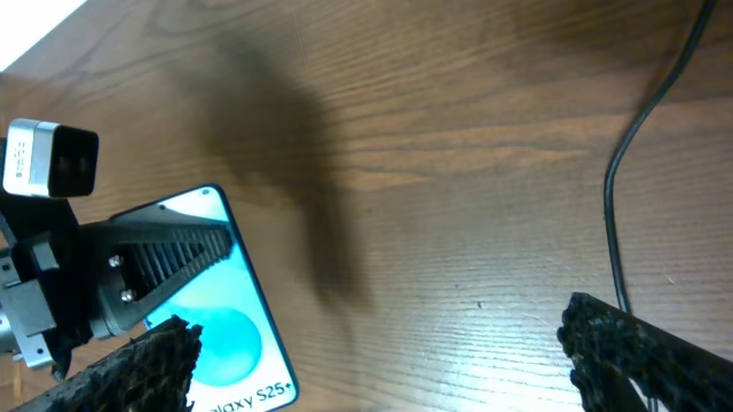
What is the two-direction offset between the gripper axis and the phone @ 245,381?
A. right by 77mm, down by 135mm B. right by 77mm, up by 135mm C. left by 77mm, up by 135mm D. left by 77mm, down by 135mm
D.
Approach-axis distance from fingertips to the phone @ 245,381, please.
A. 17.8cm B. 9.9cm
B.
